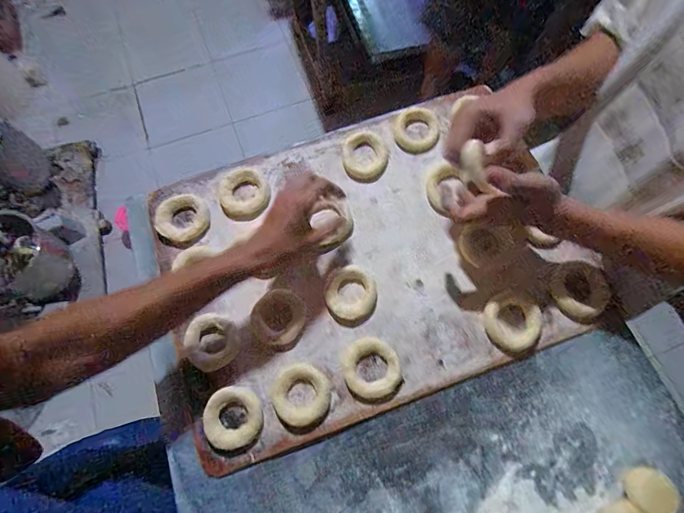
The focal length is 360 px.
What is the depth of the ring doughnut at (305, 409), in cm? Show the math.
Edge pixels: (301, 362), (301, 429)
Actual span ≈ 8.5 cm
Span in the image = 429 − 362 = 67 px
Distance from the camera = focal length × actual span ÷ span in the image = 360 × 8.5 ÷ 67 = 45.7 cm
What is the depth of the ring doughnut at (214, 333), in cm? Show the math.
Edge pixels: (210, 313), (210, 372)
Actual span ≈ 8.0 cm
Span in the image = 372 − 313 = 59 px
Distance from the camera = focal length × actual span ÷ span in the image = 360 × 8.0 ÷ 59 = 48.8 cm
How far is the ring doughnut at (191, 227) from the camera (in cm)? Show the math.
Edge pixels: (153, 220), (210, 220)
Actual span ≈ 8.6 cm
Span in the image = 210 − 153 = 57 px
Distance from the camera = focal length × actual span ÷ span in the image = 360 × 8.6 ÷ 57 = 54.3 cm
